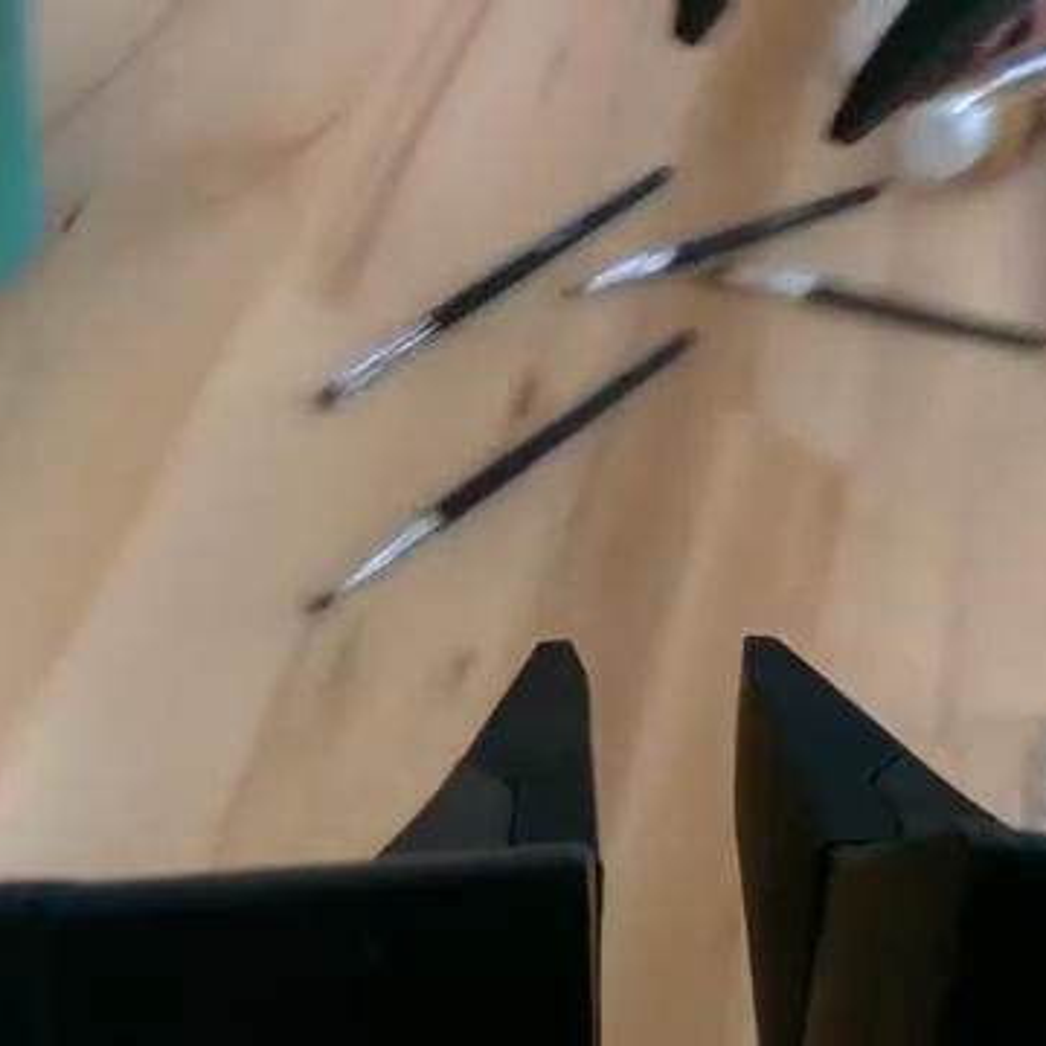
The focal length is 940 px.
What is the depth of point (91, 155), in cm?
23.0
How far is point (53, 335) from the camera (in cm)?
21.3
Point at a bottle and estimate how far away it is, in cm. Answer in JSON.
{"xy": [983, 120], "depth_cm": 32.4}
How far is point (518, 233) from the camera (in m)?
0.270
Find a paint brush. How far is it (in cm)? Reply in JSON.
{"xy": [501, 475], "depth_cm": 24.3}
